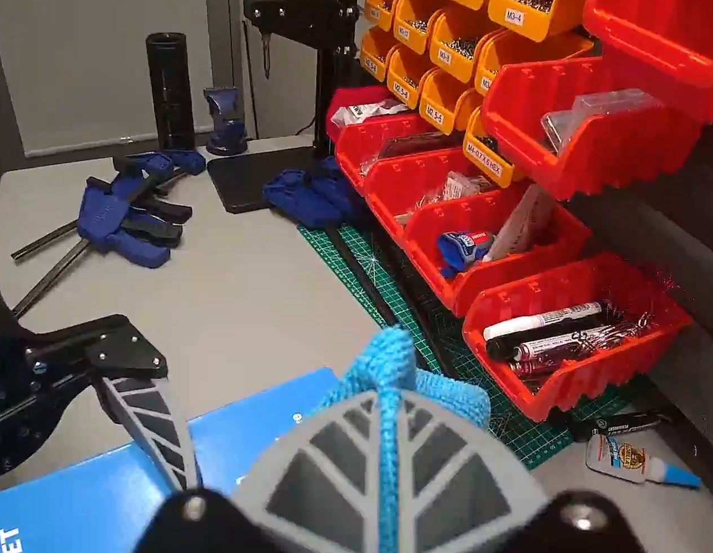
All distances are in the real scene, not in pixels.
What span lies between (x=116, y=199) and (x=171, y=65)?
22.7cm

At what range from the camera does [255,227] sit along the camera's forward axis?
2.503 ft

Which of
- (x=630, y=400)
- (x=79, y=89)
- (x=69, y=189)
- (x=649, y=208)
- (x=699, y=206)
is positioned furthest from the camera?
(x=79, y=89)

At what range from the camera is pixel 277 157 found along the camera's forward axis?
2.962 ft

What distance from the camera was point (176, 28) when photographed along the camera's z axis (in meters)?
2.177

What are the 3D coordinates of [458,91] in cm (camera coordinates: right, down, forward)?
(12.4, -22.6, 64.9)

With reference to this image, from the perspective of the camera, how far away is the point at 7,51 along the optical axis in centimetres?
198.8

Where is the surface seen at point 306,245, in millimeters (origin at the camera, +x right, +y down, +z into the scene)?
(-68, -41, 737)

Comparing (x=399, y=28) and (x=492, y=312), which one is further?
(x=399, y=28)

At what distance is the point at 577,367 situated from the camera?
393 mm

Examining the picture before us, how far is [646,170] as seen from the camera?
16.25 inches

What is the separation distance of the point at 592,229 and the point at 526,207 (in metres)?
0.100

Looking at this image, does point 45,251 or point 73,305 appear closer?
point 73,305

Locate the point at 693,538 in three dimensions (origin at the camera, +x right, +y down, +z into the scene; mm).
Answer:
(297, 236, 441)

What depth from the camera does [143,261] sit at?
68.1 centimetres

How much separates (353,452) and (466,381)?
1.640ft

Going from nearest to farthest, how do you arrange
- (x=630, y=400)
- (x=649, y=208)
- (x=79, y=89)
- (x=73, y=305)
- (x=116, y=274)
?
1. (x=649, y=208)
2. (x=630, y=400)
3. (x=73, y=305)
4. (x=116, y=274)
5. (x=79, y=89)

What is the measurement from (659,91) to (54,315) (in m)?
0.627

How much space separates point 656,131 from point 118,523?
414 millimetres

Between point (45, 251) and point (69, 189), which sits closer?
point (45, 251)

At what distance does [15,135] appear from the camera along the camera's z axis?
2202 mm

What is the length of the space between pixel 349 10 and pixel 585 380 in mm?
544

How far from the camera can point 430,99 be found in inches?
25.75
